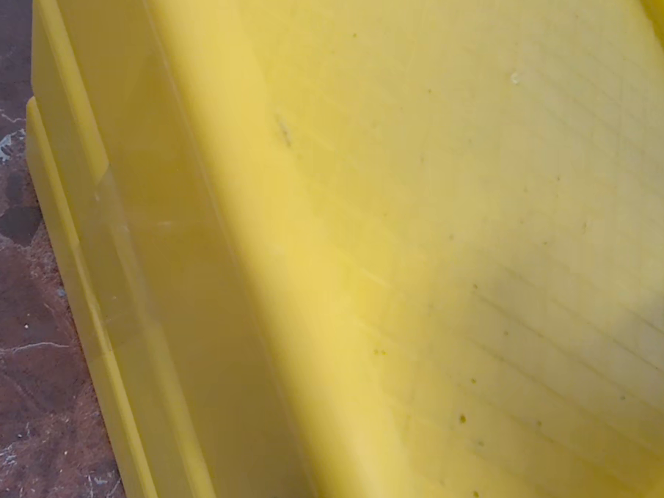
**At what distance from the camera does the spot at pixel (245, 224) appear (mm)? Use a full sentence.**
From where the picture was taken, the spot at pixel (245, 224) is about 89 millimetres away.

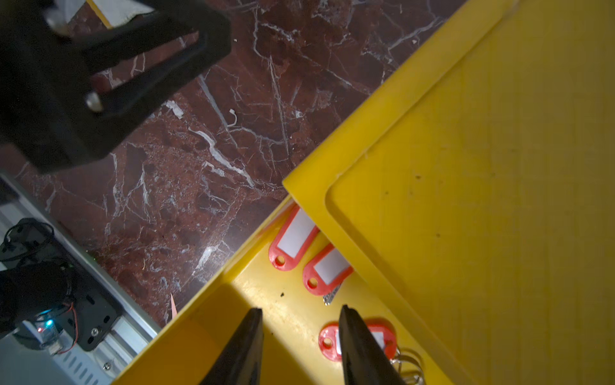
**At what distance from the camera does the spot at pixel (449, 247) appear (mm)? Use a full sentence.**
From where the picture was taken, the spot at pixel (449, 247) is about 79 millimetres away.

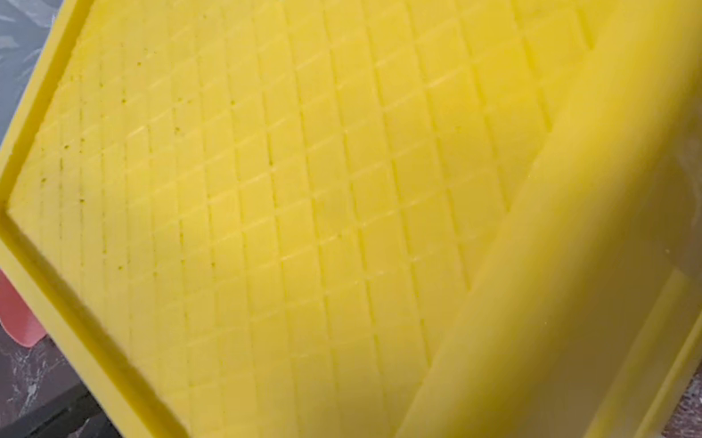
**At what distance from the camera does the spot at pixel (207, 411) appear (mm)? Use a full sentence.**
From where the picture was taken, the spot at pixel (207, 411) is about 131 millimetres away.

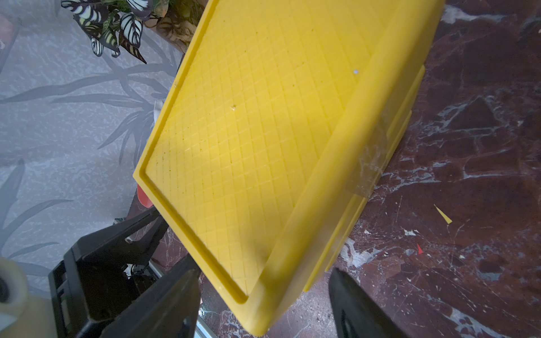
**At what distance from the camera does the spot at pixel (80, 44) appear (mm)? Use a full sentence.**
From where the picture was taken, the spot at pixel (80, 44) is about 498 millimetres away.

